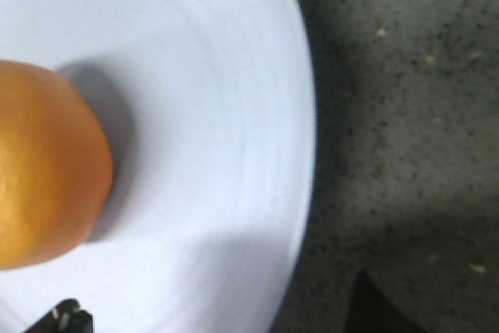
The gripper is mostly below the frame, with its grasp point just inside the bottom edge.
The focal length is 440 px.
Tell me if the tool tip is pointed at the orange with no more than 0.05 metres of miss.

No

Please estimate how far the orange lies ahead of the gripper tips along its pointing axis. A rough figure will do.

Still 0.03 metres.

